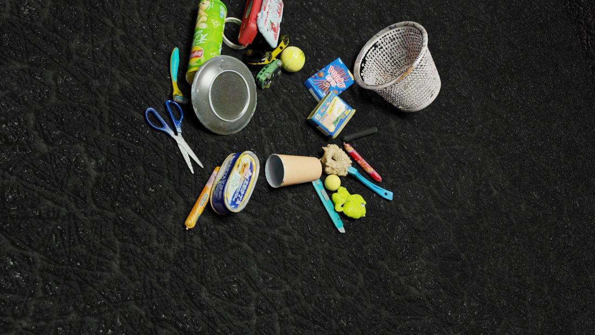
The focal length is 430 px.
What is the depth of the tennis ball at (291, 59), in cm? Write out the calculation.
Edge pixels: (292, 46), (292, 72)
Physical size parallel to the image plane ≈ 6.9 cm
Apparent size = 72 − 46 = 26 px
Distance from the camera = focal length × physical size ÷ apparent size = 430 × 6.9 ÷ 26 = 114.1 cm
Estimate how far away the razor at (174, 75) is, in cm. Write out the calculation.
Edge pixels: (173, 48), (184, 104)
Physical size parallel to the image plane ≈ 12.7 cm
Apparent size = √((184 − 173)² + (104 − 48)²) = 57 px
Distance from the camera = focal length × physical size ÷ apparent size = 430 × 12.7 ÷ 57 = 95.8 cm
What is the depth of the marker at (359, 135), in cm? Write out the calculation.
Edge pixels: (341, 140), (377, 129)
Physical size parallel to the image plane ≈ 10.7 cm
Apparent size = √((377 − 341)² + (140 − 129)²) = 38 px
Distance from the camera = focal length × physical size ÷ apparent size = 430 × 10.7 ÷ 38 = 121.1 cm
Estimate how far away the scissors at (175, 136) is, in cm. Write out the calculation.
Edge pixels: (149, 107), (203, 167)
Physical size parallel to the image plane ≈ 17.5 cm
Apparent size = √((203 − 149)² + (167 − 107)²) = 81 px
Distance from the camera = focal length × physical size ÷ apparent size = 430 × 17.5 ÷ 81 = 92.9 cm
